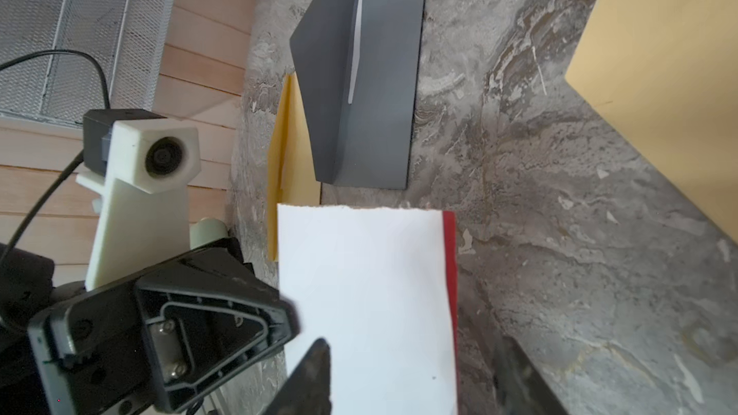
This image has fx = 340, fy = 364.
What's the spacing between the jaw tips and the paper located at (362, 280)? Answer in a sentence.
The gap from the gripper tips to the paper located at (362, 280) is around 4.2 cm.
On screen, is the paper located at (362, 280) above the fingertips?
Yes.
